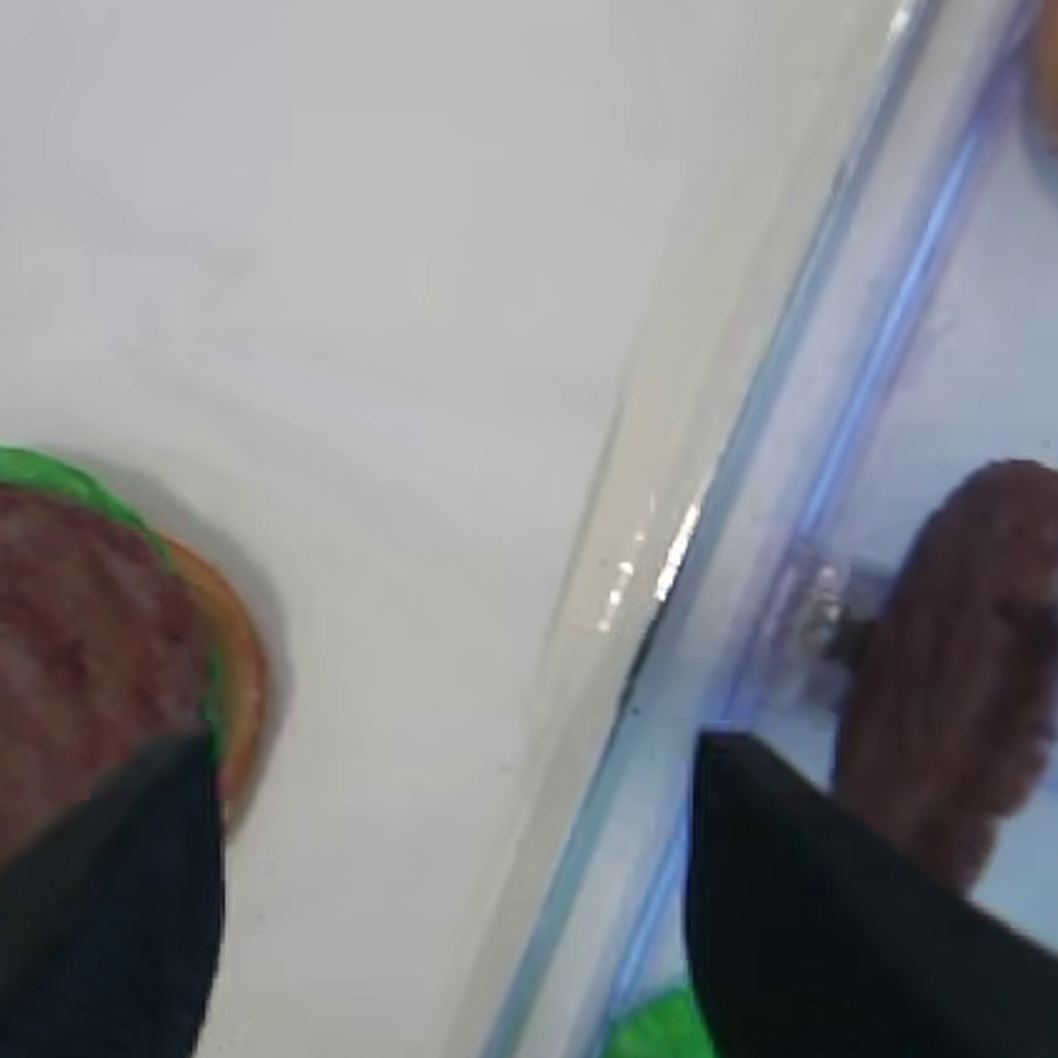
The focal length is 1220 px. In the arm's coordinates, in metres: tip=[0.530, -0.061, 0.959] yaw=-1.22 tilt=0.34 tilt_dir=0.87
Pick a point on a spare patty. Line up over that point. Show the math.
Spare patty: at (964, 661)
Going straight down, the gripper lands at: (576, 609)
Gap right in the image ≈ 0.069 m
Gap up in the image ≈ 0.005 m (as if seen from straight overhead; perspective puts the point's pixel below the landing spot)
Image right, in the arm's axes = (cos(yaw), sin(yaw)) = (cos(-1.22), sin(-1.22)) = (0.344, -0.939)
Image up, in the arm's axes = (-sin(yaw), cos(yaw)) = (0.939, 0.344)
Move = gap right · image right + gap up · image up = 0.069 · (0.344, -0.939) + 0.005 · (0.939, 0.344) = (0.028, -0.063) m
Target = tip + move = (0.530, -0.061) + (0.028, -0.063) = (0.558, -0.124) m
Length of the move = √(0.028² + (-0.063)²) = 0.069 m
Already lined up (within 0.02 m)? 0.069 ≥ 0.02, so no
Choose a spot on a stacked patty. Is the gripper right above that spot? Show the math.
Stacked patty: at (3, 661)
Going straight down, the gripper lands at: (576, 609)
Gap right in the image ≈ -0.124 m
Gap up in the image ≈ -0.010 m
Image right, in the arm's axes = (cos(yaw), sin(yaw)) = (cos(-1.22), sin(-1.22)) = (0.344, -0.939)
Image up, in the arm's axes = (-sin(yaw), cos(yaw)) = (0.939, 0.344)
Move = gap right · image right + gap up · image up = -0.124 · (0.344, -0.939) + (-0.010) · (0.939, 0.344) = (-0.052, 0.113) m
Target = tip + move = (0.530, -0.061) + (-0.052, 0.113) = (0.478, 0.052) m
Length of the move = √((-0.052)² + 0.113²) = 0.124 m
Lined up (within 0.02 m)? 0.124 ≥ 0.02, so no
